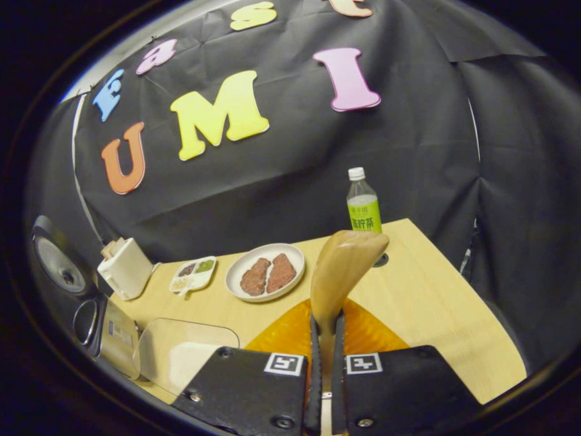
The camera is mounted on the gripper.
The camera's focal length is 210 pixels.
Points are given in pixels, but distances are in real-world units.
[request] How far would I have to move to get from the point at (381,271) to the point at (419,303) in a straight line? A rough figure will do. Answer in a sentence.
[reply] That's roughly 5 in.
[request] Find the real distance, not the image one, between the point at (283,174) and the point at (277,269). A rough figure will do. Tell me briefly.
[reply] 13 in or so.
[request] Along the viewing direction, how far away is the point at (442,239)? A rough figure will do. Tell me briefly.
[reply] 25 in or so.
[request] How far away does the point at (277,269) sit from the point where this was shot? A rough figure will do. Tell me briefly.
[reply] Looks like 18 in.
